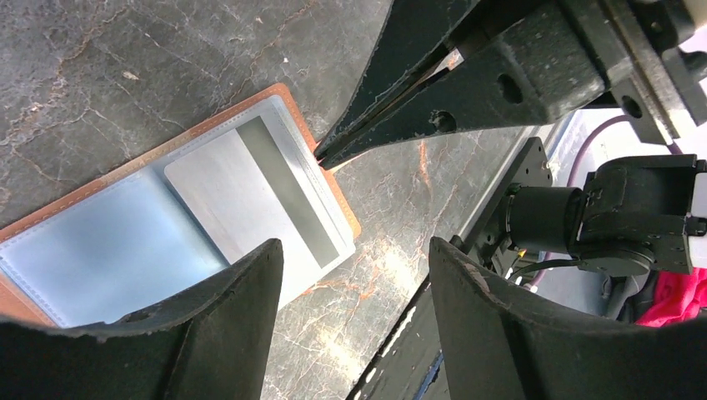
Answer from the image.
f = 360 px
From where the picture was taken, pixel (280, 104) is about 18.2 centimeters away.
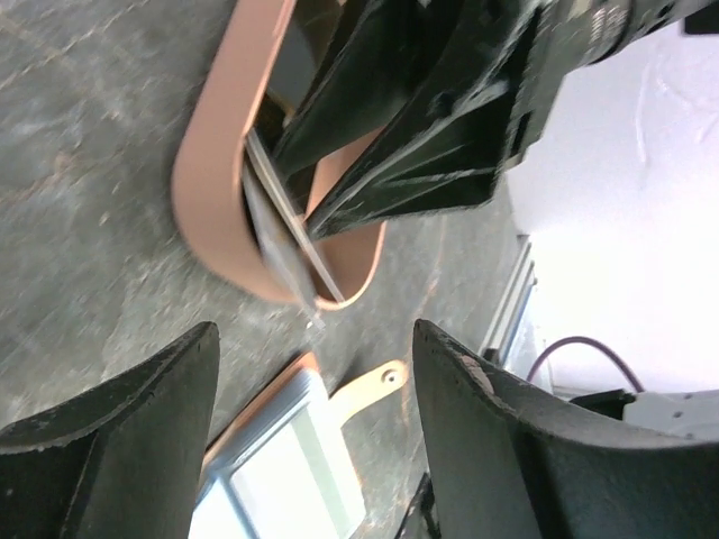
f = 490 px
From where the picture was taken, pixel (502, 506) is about 7.7 centimeters away.
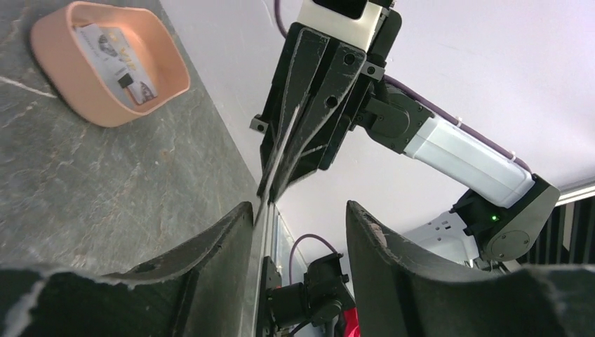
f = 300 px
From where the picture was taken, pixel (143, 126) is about 34.9 centimeters away.
